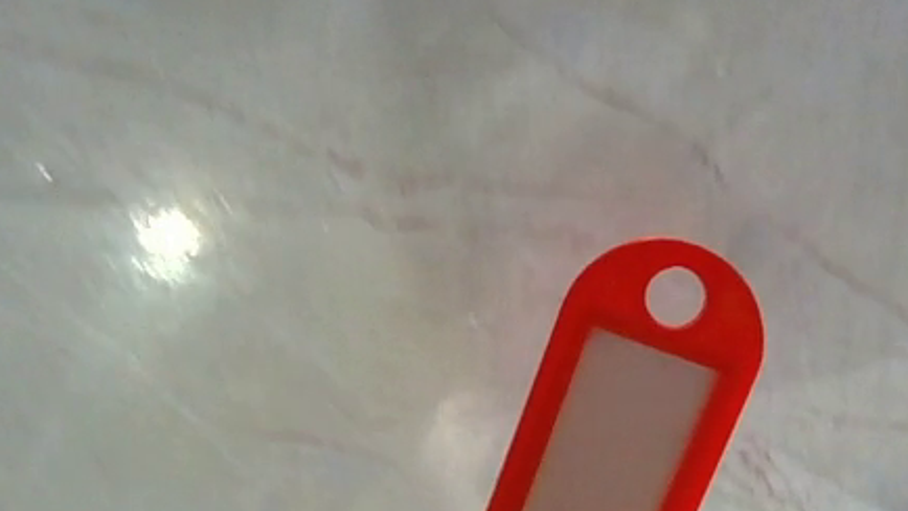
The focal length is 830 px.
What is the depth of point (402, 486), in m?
0.115
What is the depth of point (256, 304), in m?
0.098
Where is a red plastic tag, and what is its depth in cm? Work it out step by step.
Location: (637, 396)
Edge pixels: (529, 393), (717, 463)
Apparent size = √((717 - 529)² + (463 - 393)²) = 201 px
Real size ≈ 2.6 cm
Depth = focal length · real size / apparent size = 830 · 2.6 / 201 = 10.7 cm
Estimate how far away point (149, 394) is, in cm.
10.3
